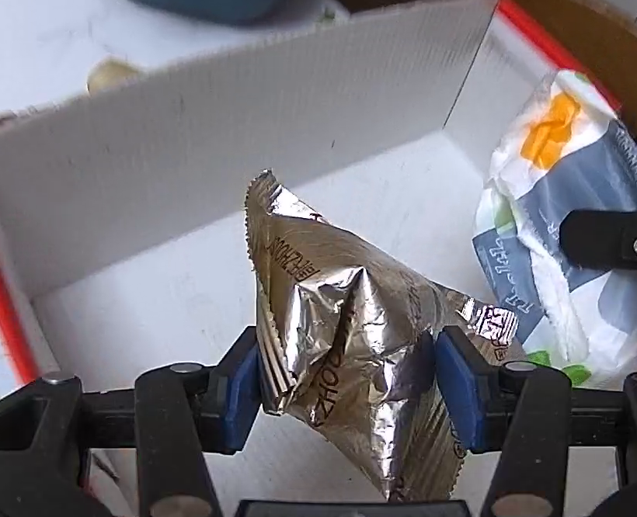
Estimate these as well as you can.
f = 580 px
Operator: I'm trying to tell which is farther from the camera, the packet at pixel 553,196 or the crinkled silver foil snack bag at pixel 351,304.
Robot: The packet
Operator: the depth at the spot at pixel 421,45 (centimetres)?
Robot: 28.7 centimetres
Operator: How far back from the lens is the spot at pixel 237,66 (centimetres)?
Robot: 22.8 centimetres
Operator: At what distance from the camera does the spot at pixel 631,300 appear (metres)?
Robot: 0.166 metres
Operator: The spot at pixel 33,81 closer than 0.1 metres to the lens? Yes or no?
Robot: No
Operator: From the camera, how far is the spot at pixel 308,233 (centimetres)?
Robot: 15.3 centimetres
